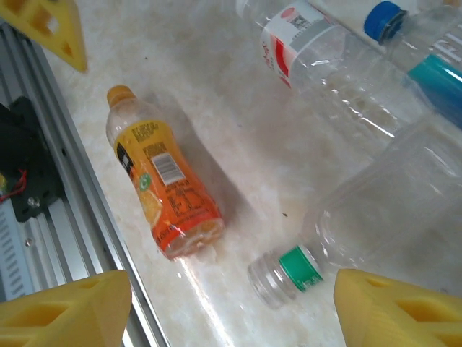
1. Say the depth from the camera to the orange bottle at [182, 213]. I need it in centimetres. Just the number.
22.6
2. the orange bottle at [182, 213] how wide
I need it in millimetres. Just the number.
51
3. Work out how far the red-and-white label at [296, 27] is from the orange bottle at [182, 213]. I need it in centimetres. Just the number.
18.6
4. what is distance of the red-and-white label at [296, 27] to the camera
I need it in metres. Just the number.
0.245
